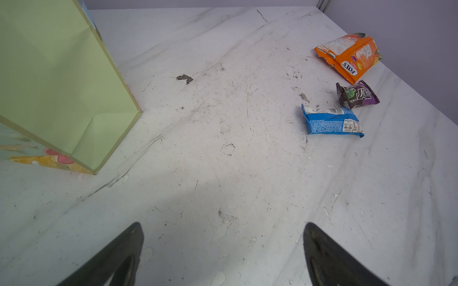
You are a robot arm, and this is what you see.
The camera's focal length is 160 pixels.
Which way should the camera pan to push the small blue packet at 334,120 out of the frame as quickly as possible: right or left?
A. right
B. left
B
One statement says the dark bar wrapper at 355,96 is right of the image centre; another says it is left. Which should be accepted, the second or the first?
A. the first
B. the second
A
